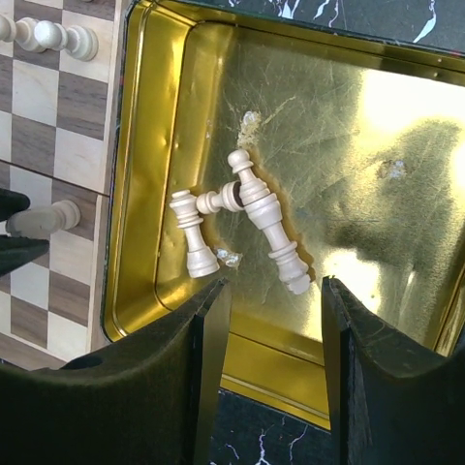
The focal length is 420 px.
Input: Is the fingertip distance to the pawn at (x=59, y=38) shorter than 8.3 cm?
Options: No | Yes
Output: No
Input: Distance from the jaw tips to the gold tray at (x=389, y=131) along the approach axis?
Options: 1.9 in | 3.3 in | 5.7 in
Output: 3.3 in
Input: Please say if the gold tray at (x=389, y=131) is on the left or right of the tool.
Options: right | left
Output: right
